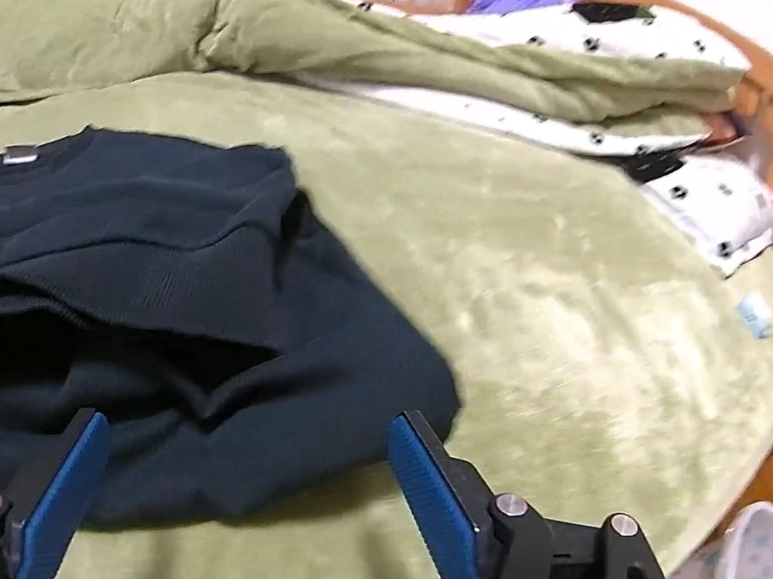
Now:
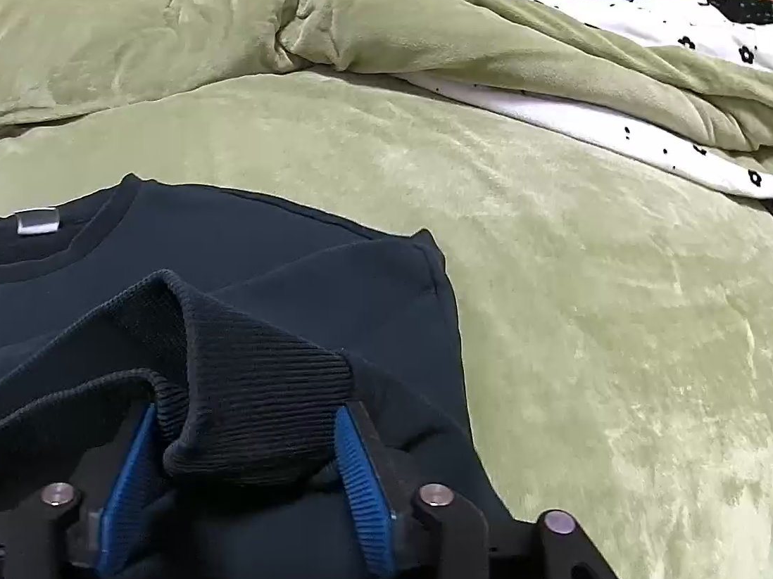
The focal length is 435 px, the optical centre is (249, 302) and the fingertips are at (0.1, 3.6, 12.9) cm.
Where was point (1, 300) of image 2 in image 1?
out of view
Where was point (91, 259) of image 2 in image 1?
[60, 173]
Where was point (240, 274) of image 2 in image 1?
[163, 169]
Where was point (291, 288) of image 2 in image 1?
[193, 171]
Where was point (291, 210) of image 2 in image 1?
[196, 143]
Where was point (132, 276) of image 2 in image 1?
[92, 179]
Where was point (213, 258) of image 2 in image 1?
[146, 165]
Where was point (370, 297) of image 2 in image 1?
[241, 172]
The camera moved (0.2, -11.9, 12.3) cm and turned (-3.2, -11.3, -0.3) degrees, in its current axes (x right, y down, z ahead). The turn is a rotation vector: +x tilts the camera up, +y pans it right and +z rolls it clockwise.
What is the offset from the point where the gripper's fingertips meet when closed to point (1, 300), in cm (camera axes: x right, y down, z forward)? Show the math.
Same point in image 1: out of view, so can't triangulate
Depth by eye: about 25.8 cm
Right of the camera: about -16.7 cm
Down from the camera: about -0.2 cm
From the fingertips = (right, down, depth) - fingertips = (-16.7, -0.2, 25.8) - (0.1, 3.6, 12.9) = (-16.8, -3.8, 12.9) cm
Between the fingers? no
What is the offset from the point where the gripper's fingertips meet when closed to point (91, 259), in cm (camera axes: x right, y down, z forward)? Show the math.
Same point in image 1: (60, 173)
Lens distortion: too large to triangulate
Depth by eye: about 27.0 cm
Right of the camera: about -10.4 cm
Down from the camera: about -2.8 cm
From the fingertips = (right, down, depth) - fingertips = (-10.4, -2.8, 27.0) - (0.1, 3.6, 12.9) = (-10.5, -6.4, 14.1) cm
Between the fingers? no
